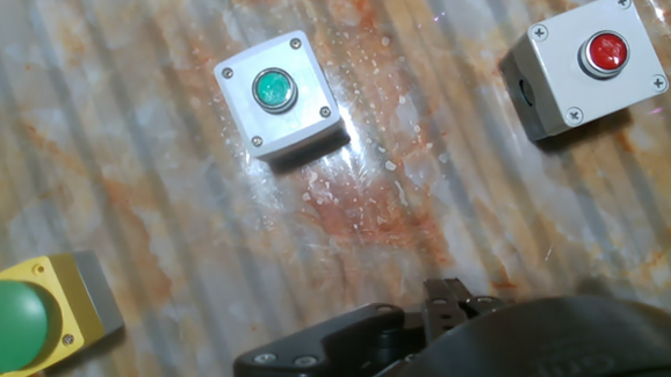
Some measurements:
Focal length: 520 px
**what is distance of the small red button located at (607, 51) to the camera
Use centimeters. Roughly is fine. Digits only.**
34

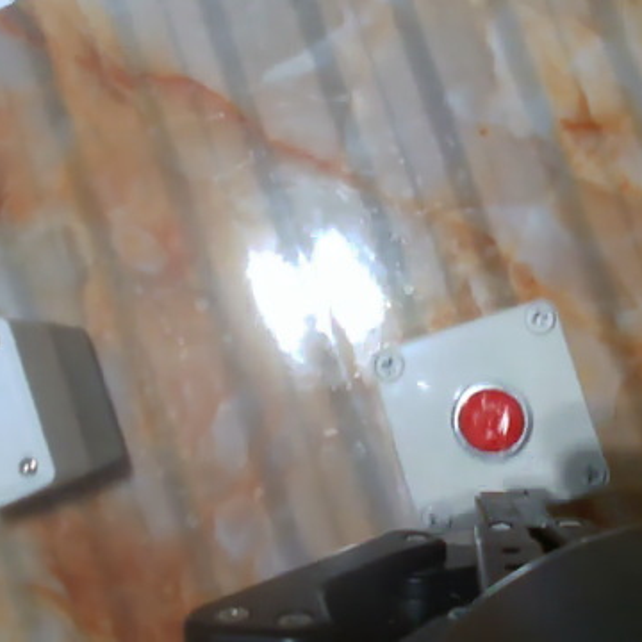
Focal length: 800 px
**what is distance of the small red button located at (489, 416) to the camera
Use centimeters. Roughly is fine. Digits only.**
29

